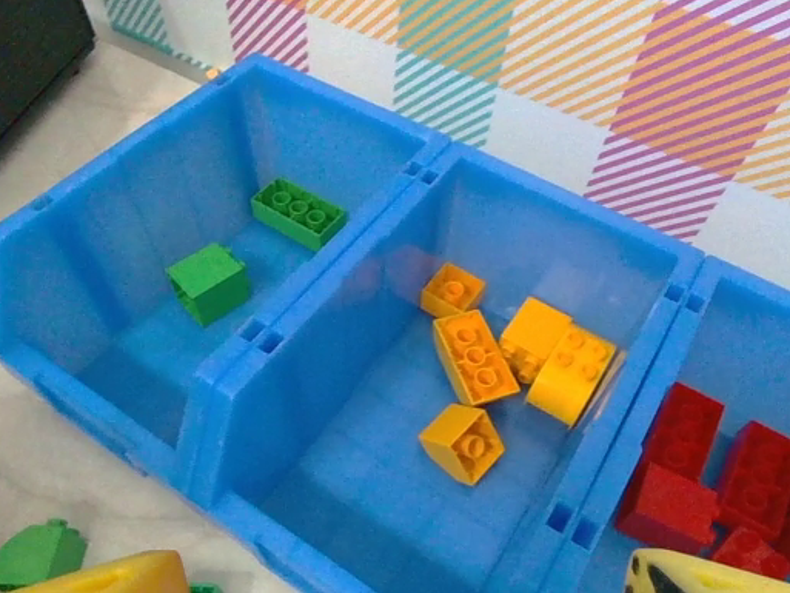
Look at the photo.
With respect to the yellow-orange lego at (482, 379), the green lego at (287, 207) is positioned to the left in the frame.
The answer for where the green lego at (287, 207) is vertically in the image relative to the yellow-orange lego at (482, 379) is up.
